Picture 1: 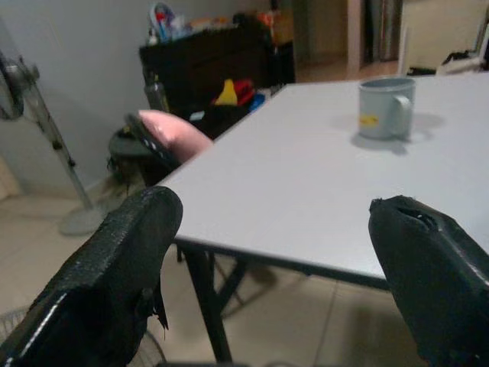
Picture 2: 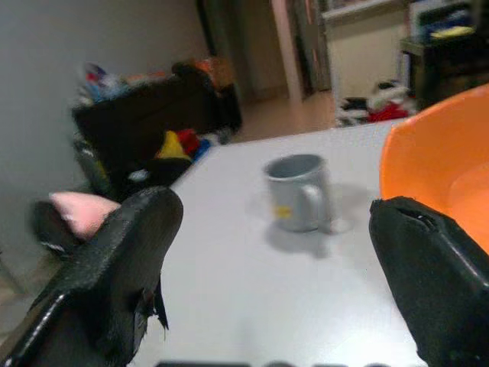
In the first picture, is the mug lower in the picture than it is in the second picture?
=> No
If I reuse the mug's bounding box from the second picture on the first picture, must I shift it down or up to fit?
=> Up
